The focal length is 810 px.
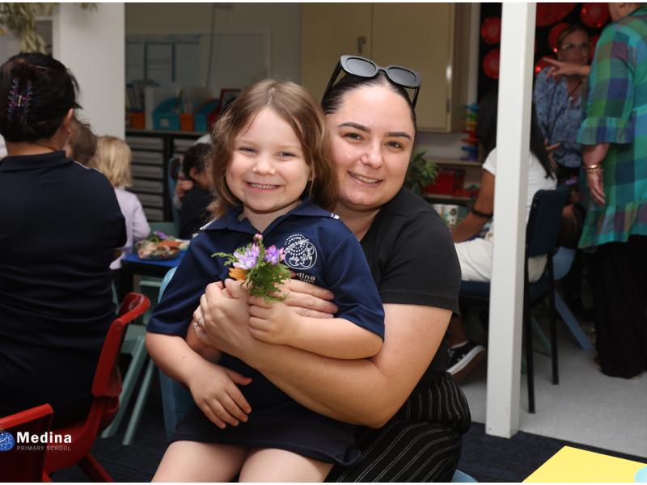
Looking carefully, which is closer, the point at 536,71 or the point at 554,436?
the point at 554,436

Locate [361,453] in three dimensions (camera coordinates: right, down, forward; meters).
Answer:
(0.07, 0.38, 1.45)

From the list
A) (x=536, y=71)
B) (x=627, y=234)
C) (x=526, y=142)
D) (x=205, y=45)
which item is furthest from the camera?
(x=205, y=45)

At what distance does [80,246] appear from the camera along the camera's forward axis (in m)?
2.29

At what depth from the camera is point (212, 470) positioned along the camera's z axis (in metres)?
1.44

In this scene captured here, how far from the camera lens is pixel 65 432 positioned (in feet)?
7.32

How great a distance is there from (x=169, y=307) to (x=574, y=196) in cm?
370

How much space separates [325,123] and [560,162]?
13.0 feet

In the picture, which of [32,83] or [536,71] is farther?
[536,71]

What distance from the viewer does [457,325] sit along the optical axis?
14.0ft

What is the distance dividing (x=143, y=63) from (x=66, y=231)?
6593 mm

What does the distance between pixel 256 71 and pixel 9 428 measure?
6.50 metres

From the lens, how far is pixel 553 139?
5.24m

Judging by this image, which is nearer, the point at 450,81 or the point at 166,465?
the point at 166,465

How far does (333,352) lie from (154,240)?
243cm

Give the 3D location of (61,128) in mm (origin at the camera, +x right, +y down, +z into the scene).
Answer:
(-765, -331, 2348)

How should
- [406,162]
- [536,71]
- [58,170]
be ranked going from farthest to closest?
[536,71] → [58,170] → [406,162]

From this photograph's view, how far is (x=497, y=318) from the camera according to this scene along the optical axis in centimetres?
343

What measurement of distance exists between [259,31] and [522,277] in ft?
16.9

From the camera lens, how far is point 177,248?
11.8 feet

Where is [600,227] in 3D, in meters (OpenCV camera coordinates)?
(1.44, -0.08, 4.19)

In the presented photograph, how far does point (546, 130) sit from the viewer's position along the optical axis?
17.2 ft

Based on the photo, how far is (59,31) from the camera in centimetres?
419
